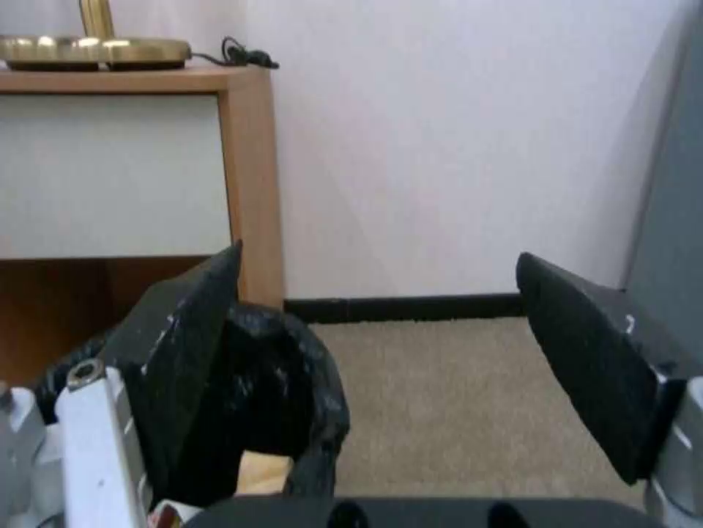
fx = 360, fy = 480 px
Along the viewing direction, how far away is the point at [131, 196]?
about 424 millimeters
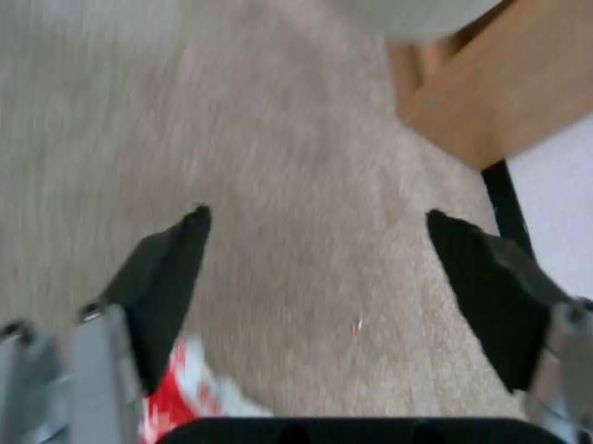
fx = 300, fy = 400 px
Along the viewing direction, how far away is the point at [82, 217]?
about 190 millimeters
